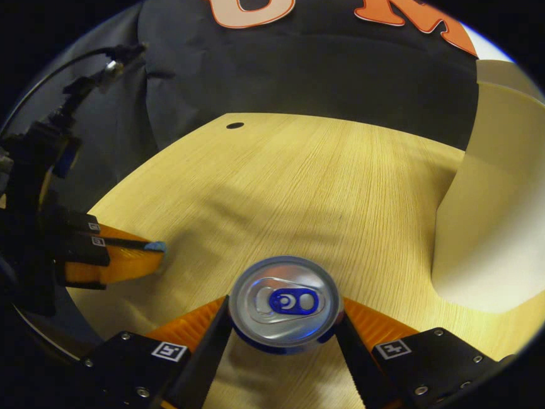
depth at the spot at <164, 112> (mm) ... 730
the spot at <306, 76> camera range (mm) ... 495
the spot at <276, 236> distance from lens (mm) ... 248
